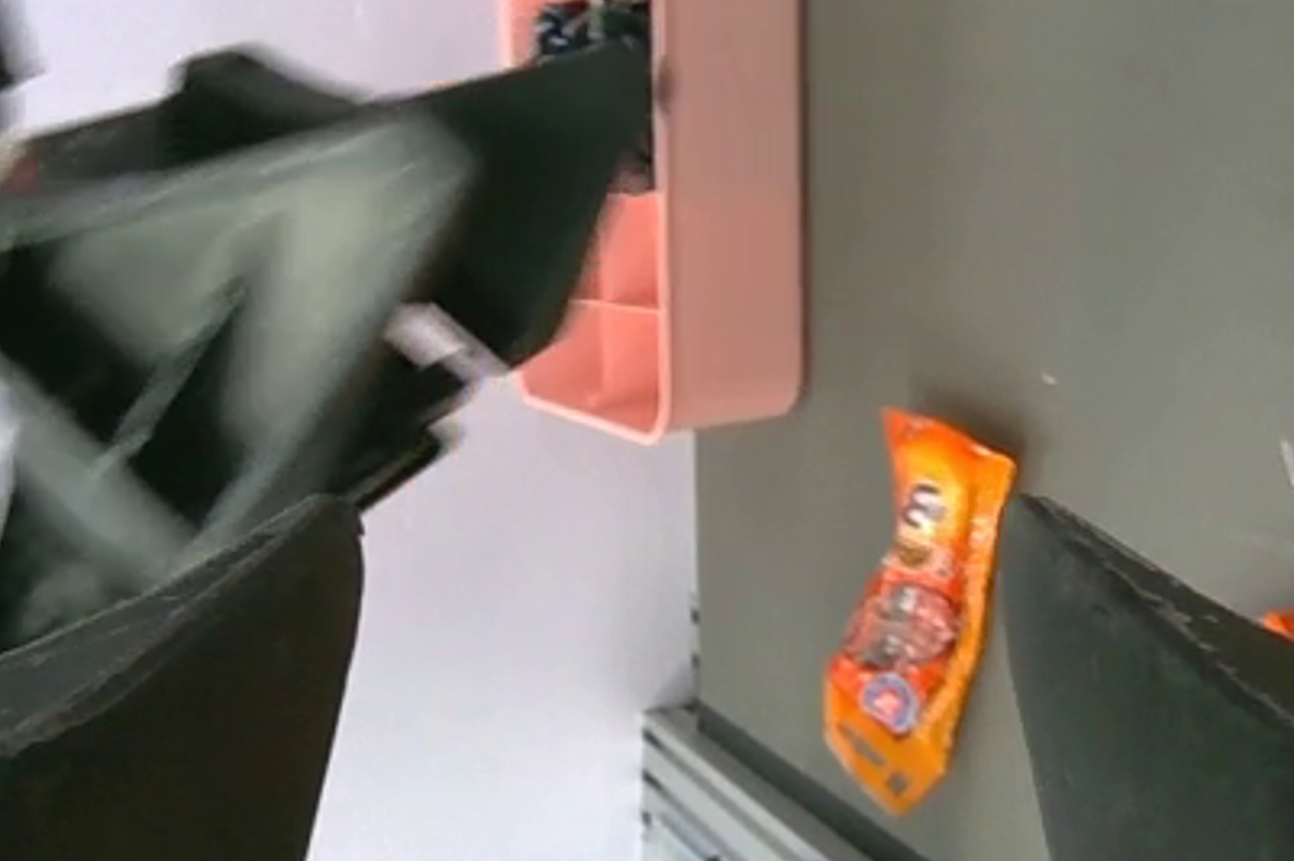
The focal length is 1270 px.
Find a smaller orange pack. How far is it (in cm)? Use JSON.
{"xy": [898, 675], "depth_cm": 54.2}
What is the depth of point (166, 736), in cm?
9.3
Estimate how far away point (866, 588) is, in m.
0.608
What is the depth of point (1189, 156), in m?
0.417
